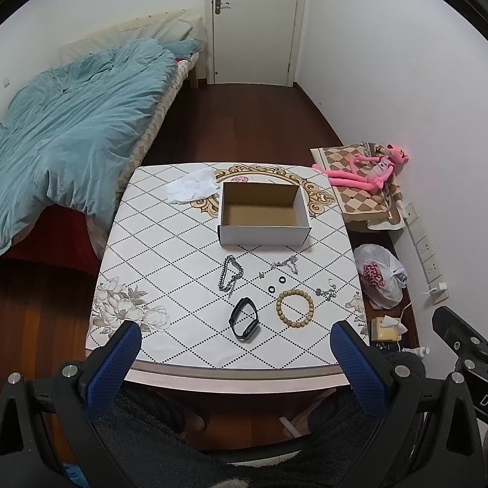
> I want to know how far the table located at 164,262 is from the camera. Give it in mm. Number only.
465
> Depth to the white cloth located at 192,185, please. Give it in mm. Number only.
561
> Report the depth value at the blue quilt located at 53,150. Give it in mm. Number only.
408
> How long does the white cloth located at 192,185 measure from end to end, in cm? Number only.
13.2
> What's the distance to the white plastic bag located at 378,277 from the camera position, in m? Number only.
0.742
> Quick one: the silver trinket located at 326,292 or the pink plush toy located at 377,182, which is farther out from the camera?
pink plush toy
